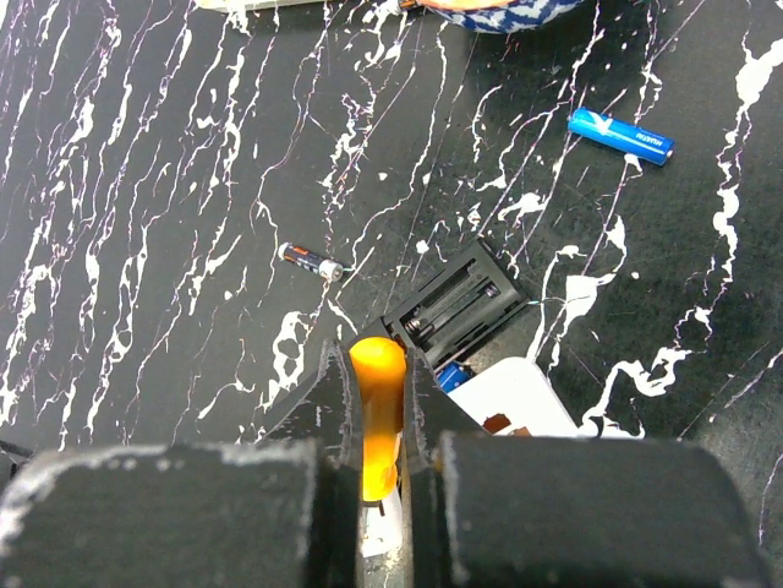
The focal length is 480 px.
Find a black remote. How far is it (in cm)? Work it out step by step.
Position in the image: (455, 300)
Edges: (431, 281), (483, 343)
Apparent size = √((483 - 431)² + (343 - 281)²) = 81 px
Real size ≈ 3.7 cm
Distance = focal length × real size / apparent size = 480 × 3.7 / 81 = 21.9 cm
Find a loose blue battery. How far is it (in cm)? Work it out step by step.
Position in the image: (620, 135)
Edges: (570, 117), (670, 154)
Apparent size = √((670 - 570)² + (154 - 117)²) = 107 px
Real size ≈ 4.4 cm
Distance = focal length × real size / apparent size = 480 × 4.4 / 107 = 19.7 cm
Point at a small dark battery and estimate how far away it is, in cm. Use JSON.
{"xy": [310, 260], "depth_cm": 26.5}
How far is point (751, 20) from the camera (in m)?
0.190
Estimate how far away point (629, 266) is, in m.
0.197
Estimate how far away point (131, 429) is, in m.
0.329
